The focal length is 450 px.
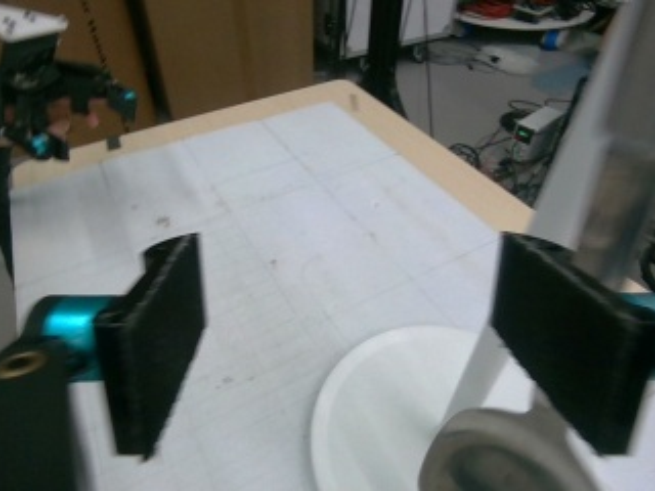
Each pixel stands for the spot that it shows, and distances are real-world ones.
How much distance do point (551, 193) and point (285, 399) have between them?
0.273 metres

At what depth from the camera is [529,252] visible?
0.300 feet

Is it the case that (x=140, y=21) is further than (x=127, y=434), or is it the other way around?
(x=140, y=21)

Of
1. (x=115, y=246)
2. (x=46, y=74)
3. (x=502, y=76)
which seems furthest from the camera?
(x=502, y=76)

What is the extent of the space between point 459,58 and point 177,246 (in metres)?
2.807

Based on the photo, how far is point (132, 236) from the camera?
1.690 feet

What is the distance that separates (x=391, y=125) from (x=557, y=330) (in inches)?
26.40

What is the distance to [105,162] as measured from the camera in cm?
62.5

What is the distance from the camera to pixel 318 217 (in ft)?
1.780

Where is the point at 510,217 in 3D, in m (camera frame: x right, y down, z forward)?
(0.220, -0.033, 0.550)

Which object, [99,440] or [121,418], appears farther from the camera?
[99,440]

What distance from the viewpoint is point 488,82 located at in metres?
2.341

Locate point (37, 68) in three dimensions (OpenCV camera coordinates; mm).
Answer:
(-290, -178, 427)

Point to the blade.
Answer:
[496,457]

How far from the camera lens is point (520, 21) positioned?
2613 millimetres

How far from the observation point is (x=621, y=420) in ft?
0.230

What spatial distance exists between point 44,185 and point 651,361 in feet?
2.254

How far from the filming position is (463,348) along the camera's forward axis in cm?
39.5
